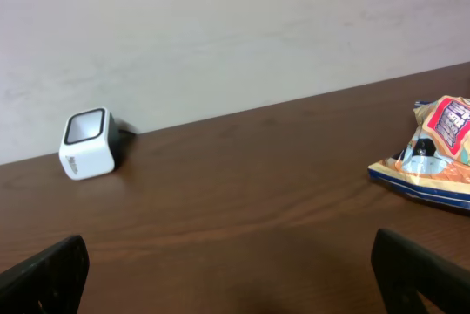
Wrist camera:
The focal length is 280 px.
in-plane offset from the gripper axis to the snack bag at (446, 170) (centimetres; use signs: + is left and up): [-21, -5]
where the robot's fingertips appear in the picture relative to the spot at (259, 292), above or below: above
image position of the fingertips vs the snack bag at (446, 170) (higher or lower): lower
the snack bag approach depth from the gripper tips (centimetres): 17
